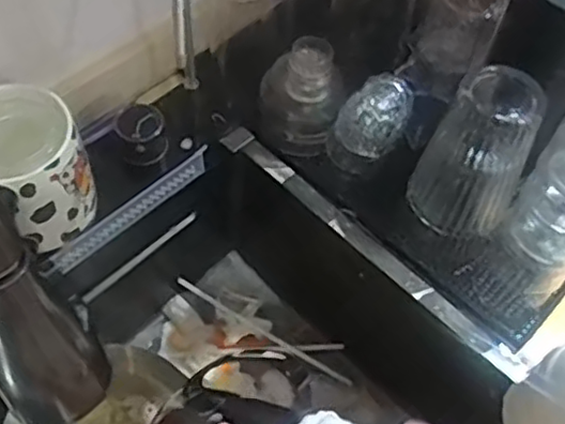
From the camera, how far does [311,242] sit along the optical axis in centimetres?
67.4

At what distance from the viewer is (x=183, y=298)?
0.766 m

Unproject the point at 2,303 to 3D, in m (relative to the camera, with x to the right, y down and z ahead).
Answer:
(-0.114, 0.037, 0.275)

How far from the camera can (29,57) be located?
1.863ft

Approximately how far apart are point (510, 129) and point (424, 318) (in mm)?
200

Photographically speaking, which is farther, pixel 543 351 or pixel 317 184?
pixel 317 184

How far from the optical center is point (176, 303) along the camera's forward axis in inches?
30.05

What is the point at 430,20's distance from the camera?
58.3 cm

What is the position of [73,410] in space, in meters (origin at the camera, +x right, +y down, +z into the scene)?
(-0.101, 0.095, 0.326)

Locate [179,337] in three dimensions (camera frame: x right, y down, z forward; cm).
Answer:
(-11.3, 13.8, 74.6)

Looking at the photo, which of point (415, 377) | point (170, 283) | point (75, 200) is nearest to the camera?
point (75, 200)

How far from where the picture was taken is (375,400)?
0.721 m

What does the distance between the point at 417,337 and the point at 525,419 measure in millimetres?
136

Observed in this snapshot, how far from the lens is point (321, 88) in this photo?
0.630m

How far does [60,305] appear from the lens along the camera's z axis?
0.991 feet

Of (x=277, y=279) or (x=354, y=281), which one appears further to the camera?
(x=277, y=279)

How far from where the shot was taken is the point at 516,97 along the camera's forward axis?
0.505 meters

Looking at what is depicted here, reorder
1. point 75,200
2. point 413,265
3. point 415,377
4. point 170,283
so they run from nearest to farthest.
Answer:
point 75,200
point 413,265
point 415,377
point 170,283

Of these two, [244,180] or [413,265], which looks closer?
[413,265]

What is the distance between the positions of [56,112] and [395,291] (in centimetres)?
33.1

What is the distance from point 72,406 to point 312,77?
15.38 inches

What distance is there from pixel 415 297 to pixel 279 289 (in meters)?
0.203

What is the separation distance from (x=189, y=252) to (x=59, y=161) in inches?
10.88
